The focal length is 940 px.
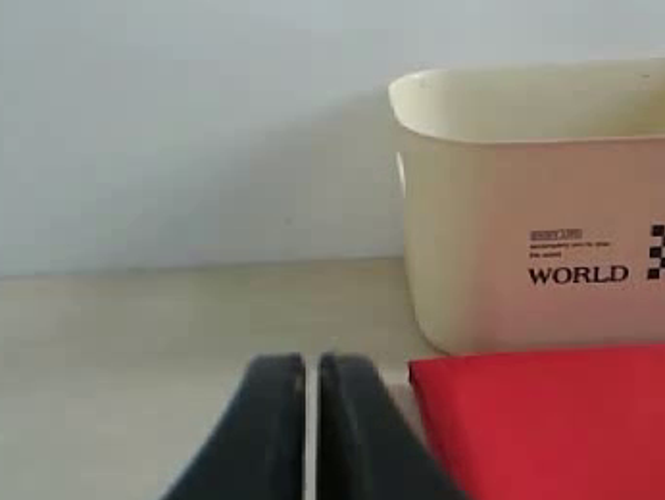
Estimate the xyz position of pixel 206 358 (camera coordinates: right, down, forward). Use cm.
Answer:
(-7.9, 6.8, 60.2)

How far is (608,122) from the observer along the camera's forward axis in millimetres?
697

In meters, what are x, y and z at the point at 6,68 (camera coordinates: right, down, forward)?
(-0.225, -0.125, 0.642)

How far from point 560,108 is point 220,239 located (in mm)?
269

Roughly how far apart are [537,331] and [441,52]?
21.0cm

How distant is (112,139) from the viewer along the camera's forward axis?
2.198 feet

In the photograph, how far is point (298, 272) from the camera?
710mm

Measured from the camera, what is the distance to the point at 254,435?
0.095 meters

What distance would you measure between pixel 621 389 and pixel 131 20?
387 millimetres

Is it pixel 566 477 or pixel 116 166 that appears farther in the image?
pixel 116 166

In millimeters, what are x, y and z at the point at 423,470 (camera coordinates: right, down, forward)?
(8, 20, 90)

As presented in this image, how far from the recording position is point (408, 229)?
590 millimetres

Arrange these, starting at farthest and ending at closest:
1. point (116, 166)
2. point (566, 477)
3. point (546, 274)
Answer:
point (116, 166)
point (546, 274)
point (566, 477)

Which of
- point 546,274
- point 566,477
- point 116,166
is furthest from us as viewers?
point 116,166

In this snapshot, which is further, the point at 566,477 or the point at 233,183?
the point at 233,183

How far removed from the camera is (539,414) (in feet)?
1.633

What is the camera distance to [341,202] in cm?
70.4

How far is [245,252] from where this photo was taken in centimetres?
71.8

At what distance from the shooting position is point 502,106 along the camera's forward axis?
68.6 centimetres

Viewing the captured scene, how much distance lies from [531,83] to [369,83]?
0.118 meters

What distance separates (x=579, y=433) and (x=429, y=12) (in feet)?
0.998

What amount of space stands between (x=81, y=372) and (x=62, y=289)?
12.3cm
